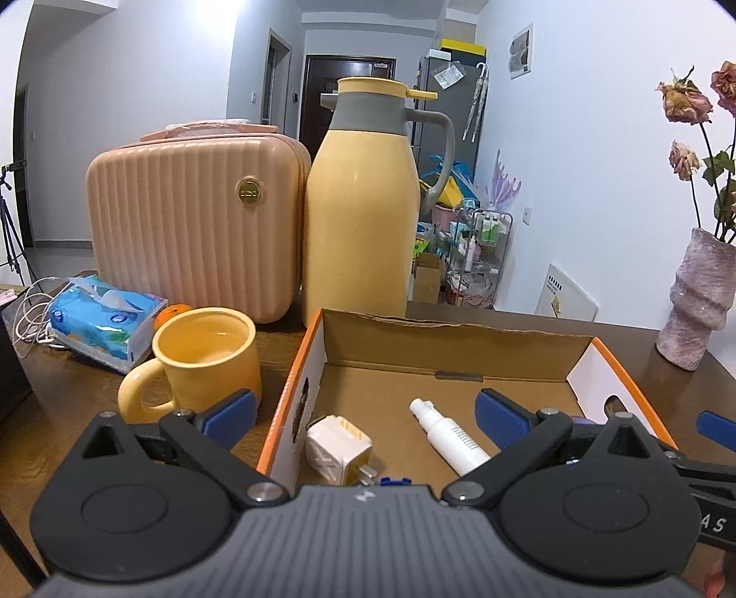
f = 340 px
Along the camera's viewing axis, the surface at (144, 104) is 2017 mm out.
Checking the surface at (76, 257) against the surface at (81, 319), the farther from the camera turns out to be the surface at (76, 257).
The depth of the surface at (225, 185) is 336 mm.
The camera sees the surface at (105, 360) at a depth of 301 mm.
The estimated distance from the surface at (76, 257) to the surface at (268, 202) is 3684 mm.
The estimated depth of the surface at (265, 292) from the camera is 397 mm.
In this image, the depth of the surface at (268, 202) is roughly 347 mm.
